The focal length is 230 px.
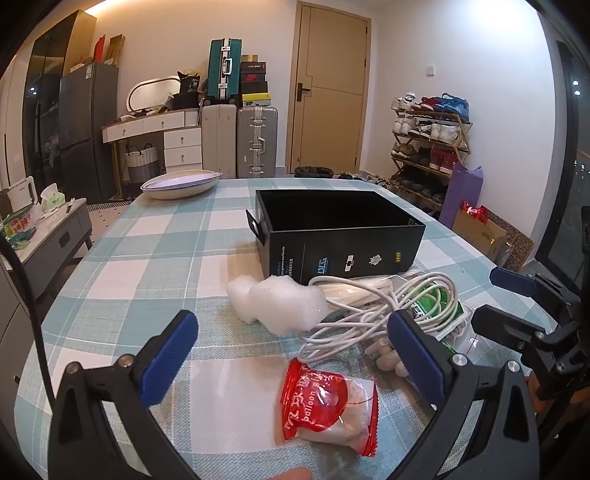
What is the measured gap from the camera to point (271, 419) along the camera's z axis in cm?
11.7

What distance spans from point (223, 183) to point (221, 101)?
1.525 m

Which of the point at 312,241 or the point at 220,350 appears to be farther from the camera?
the point at 312,241

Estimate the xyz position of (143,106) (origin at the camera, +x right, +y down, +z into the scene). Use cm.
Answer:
(-153.2, -142.0, 160.0)

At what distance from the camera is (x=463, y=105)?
3.206 feet

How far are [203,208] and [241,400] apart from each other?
36.2cm

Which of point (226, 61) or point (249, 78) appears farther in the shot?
point (249, 78)

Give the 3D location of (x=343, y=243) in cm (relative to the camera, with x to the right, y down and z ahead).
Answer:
(4.5, -0.2, 20.4)

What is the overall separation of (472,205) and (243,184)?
1.469 meters

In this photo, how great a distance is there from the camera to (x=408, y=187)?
63.25 inches

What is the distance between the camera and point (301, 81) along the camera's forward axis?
6.446ft

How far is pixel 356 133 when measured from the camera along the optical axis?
7.969ft

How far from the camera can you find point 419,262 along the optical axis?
0.296 meters

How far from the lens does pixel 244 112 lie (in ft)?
5.328

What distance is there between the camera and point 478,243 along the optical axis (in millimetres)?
960

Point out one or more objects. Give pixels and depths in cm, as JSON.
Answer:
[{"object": "table", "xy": [148, 259], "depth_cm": 25.5}]

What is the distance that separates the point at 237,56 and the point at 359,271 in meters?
2.057

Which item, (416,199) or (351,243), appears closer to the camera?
(351,243)
